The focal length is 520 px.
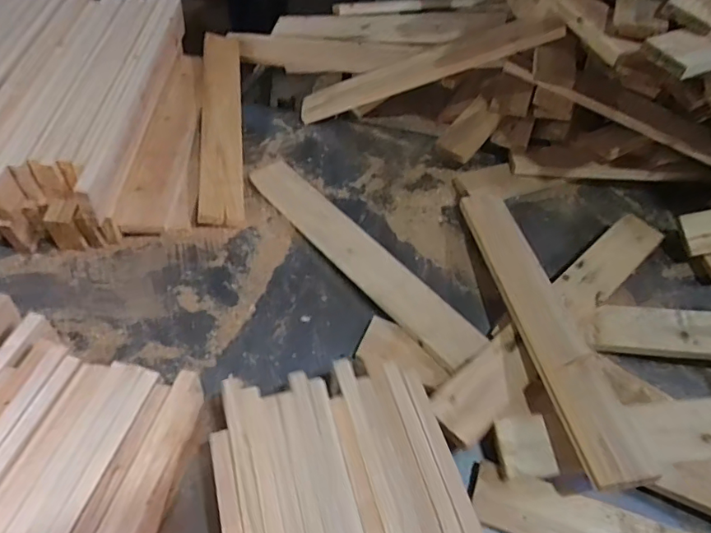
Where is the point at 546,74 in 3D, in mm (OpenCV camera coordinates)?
(362, -365, 979)

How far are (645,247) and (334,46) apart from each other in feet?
2.464

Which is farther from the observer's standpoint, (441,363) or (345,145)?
(345,145)

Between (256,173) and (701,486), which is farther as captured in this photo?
(256,173)

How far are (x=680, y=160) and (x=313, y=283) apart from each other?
74.5 centimetres

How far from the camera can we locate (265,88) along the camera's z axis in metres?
1.806

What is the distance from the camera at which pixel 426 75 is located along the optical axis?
100.8cm

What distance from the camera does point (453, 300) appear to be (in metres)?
0.823

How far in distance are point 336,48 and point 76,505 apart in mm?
967

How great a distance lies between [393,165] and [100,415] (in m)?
0.659

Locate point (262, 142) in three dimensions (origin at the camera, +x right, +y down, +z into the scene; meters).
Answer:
(-0.180, -0.240, 1.014)

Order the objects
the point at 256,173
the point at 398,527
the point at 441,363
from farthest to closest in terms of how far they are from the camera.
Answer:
1. the point at 256,173
2. the point at 441,363
3. the point at 398,527

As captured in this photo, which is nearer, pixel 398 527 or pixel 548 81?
pixel 398 527

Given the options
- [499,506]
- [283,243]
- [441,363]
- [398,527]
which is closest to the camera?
[398,527]

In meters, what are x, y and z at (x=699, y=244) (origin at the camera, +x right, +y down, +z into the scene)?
(0.608, -0.039, 0.903)

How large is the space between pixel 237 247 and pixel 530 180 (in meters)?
0.549

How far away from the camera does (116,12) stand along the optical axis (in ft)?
3.296

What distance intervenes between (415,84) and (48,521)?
90.0cm

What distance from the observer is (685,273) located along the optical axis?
2.911 feet

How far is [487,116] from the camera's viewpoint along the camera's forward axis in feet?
3.356

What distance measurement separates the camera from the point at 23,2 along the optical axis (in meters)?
1.011

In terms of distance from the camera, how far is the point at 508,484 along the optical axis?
604 millimetres

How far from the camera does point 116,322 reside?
28.96 inches
